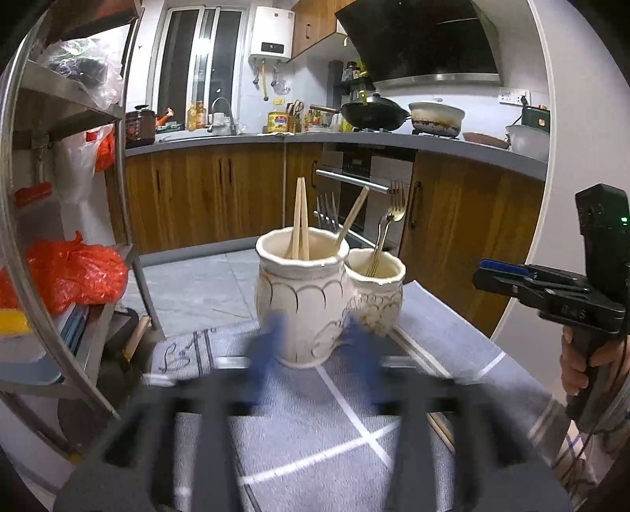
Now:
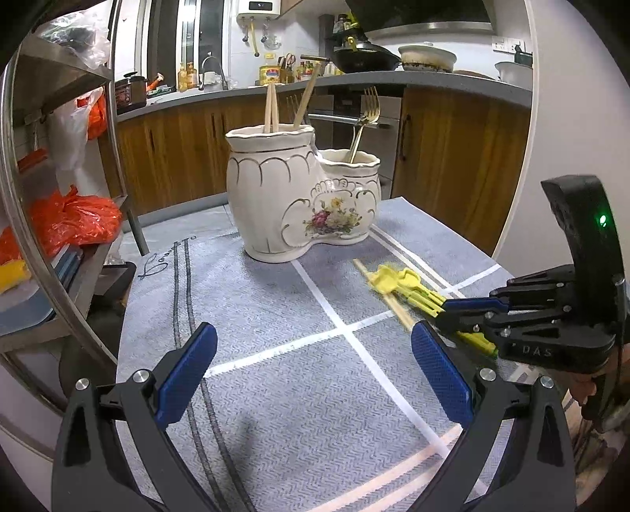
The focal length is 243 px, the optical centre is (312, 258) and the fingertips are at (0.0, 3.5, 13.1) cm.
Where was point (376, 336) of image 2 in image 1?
[395, 441]
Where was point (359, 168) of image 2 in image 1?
[387, 284]
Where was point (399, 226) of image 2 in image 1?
[414, 320]
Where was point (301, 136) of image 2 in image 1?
[337, 265]
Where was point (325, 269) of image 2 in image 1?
[349, 376]
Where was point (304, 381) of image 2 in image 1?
[337, 485]
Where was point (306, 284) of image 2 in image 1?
[332, 393]
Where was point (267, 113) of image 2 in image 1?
[296, 220]
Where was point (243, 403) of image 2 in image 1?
[287, 504]
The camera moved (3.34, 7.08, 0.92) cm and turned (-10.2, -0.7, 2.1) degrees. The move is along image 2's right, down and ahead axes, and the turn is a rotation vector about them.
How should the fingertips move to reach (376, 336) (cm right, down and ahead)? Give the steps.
Match in image 1: (395, 441)
Lens distortion: too large to triangulate
Estimated depth ≈ 18.0 cm
Right of the camera ≈ 5.0 cm
Down from the camera ≈ 6.2 cm
From the fingertips = (right, down, depth) - fingertips = (5.0, 6.2, 18.0) - (0.0, 3.5, 13.1) = (5.0, 2.7, 4.9) cm
Is that point where the fingertips would close? no
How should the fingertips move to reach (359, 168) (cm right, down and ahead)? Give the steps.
Match in image 1: (387, 284)
Lens distortion: too large to triangulate
Estimated depth ≈ 22.9 cm
Right of the camera ≈ 4.7 cm
Down from the camera ≈ -9.0 cm
From the fingertips = (right, down, depth) - fingertips = (4.7, -9.0, 22.9) - (0.0, 3.5, 13.1) = (4.7, -12.5, 9.8) cm
Is that point where the fingertips would close? no
